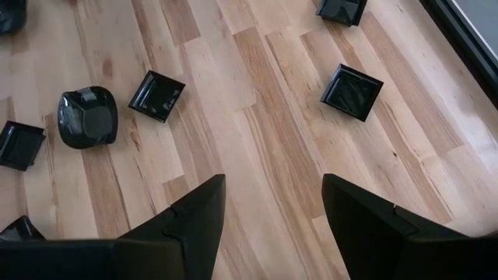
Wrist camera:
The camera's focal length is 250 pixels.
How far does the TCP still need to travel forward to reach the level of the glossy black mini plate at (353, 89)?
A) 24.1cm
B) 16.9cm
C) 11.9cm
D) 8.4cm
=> A
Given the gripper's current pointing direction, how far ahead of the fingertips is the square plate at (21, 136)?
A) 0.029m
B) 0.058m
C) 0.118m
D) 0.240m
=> D
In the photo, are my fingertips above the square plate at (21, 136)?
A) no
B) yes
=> A
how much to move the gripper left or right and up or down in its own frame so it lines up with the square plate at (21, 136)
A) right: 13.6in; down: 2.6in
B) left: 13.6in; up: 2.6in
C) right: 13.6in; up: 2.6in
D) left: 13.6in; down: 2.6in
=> D
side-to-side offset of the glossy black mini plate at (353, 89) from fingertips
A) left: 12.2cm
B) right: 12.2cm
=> B
